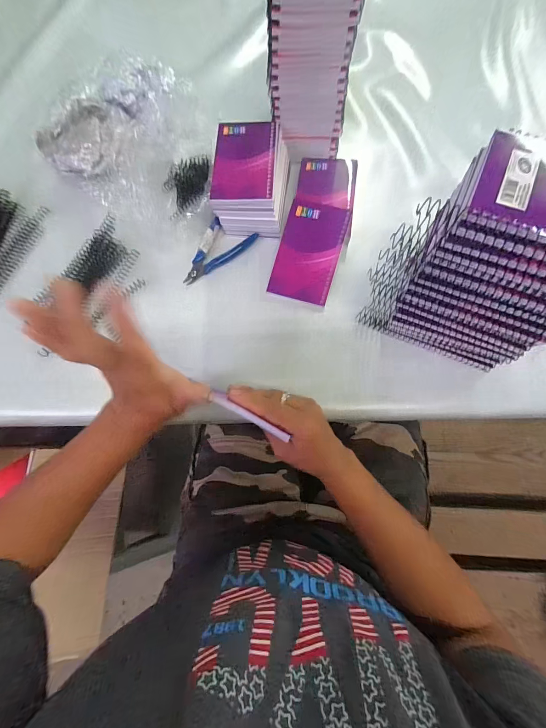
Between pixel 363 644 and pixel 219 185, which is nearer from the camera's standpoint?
pixel 363 644

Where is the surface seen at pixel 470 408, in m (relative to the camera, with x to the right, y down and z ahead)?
(0.572, 0.125, 0.866)

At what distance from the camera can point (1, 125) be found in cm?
53.6

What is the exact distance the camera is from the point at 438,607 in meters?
0.270

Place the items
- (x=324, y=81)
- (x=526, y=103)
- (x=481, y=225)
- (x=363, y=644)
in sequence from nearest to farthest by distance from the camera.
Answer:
(x=481, y=225)
(x=363, y=644)
(x=324, y=81)
(x=526, y=103)

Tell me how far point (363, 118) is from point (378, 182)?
0.374 feet

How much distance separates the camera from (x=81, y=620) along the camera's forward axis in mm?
443

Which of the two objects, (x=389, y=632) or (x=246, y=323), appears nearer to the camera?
(x=389, y=632)

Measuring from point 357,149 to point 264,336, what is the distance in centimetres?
39.6

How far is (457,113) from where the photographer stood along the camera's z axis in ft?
1.530

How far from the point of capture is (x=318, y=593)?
27.0 cm

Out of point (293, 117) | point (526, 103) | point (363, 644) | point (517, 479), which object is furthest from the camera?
point (517, 479)

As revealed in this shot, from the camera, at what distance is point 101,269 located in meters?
0.416

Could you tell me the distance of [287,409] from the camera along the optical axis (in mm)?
288

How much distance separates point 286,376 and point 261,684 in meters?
0.265

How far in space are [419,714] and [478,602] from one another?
126 mm

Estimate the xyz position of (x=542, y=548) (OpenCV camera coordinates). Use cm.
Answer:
(73.3, 50.0, 82.6)

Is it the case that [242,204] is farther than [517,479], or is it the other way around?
[517,479]

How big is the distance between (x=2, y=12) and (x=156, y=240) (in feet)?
2.203

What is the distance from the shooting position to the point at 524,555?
83.7 centimetres

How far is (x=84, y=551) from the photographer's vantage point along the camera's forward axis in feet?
1.516

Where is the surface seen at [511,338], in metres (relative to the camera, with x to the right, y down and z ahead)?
(0.228, -0.026, 0.284)

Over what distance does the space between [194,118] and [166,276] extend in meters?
0.270
